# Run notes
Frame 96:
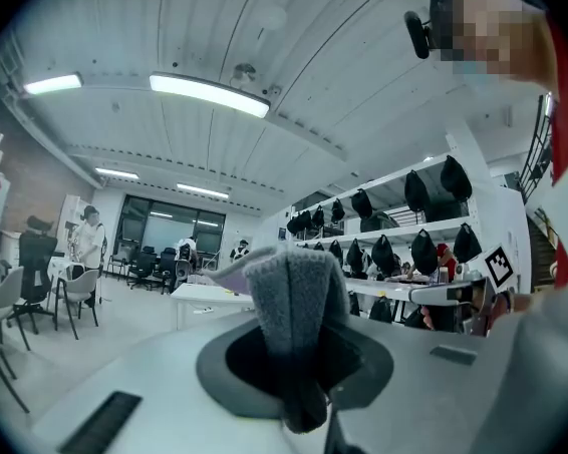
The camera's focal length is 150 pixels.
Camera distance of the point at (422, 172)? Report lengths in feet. About 2.7 feet from the camera.
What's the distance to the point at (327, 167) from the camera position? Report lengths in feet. I'd say 8.5 feet.
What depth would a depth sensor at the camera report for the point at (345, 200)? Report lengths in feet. It's about 4.8 feet away.
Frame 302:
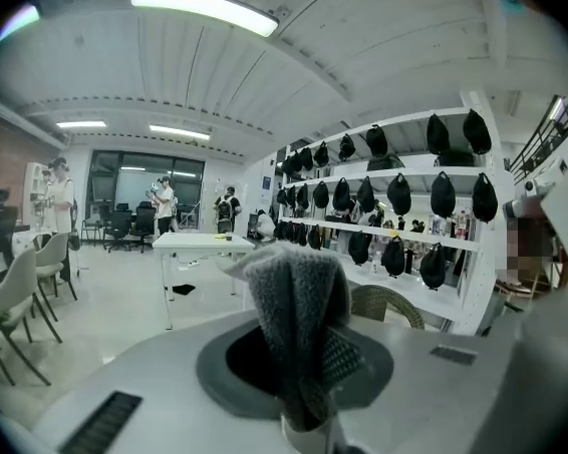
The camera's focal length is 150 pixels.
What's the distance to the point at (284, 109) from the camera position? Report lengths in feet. Around 7.4 feet.
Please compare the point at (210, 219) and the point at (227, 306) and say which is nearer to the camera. The closer one is the point at (227, 306).
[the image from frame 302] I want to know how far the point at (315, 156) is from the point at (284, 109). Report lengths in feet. approx 5.3 feet
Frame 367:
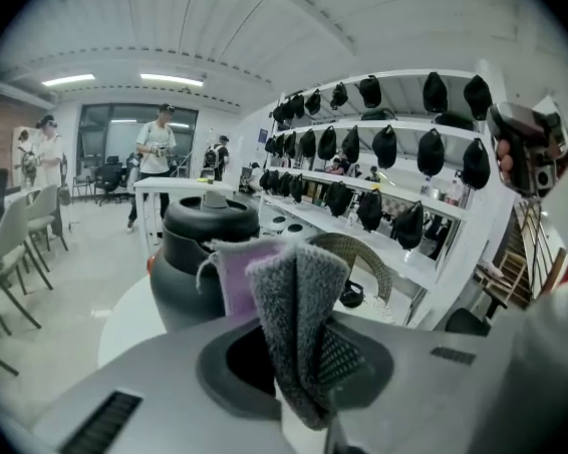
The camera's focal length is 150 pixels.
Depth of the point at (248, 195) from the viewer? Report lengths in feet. It's about 13.7 feet away.
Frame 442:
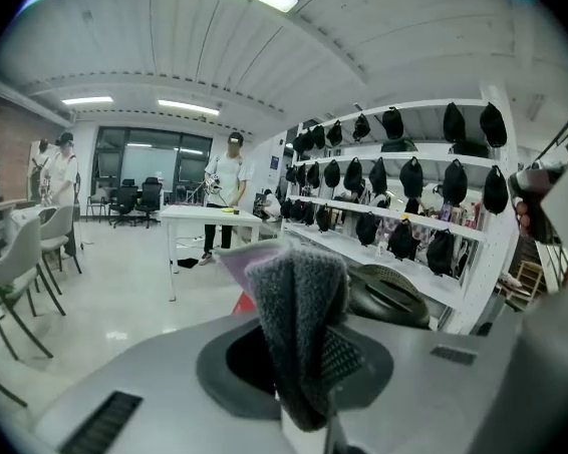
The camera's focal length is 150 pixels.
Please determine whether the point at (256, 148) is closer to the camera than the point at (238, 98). nope
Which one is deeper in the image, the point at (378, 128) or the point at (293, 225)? It's the point at (293, 225).
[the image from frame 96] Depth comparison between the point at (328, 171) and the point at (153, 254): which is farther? The point at (153, 254).
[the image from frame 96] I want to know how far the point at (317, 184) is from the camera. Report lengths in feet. Maybe 10.3 feet.
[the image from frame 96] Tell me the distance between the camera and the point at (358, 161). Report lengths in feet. The camera is 7.2 feet from the point at (358, 161).
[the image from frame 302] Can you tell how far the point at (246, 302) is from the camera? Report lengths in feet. The camera is 4.5 feet from the point at (246, 302).
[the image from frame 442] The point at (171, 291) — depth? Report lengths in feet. Its depth is about 3.4 feet.
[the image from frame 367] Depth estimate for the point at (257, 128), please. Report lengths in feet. 14.4 feet or so.
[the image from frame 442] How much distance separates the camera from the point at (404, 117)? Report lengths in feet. It's roughly 3.0 feet from the lens.
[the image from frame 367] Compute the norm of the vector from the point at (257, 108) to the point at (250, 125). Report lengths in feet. Best guess: 2.7 feet.
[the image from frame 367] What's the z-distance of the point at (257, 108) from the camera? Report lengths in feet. 11.4 feet from the camera.
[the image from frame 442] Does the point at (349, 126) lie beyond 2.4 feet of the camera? yep
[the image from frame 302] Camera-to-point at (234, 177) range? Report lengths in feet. 14.9 feet from the camera.
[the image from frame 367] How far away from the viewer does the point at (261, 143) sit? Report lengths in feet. It's about 15.2 feet away.
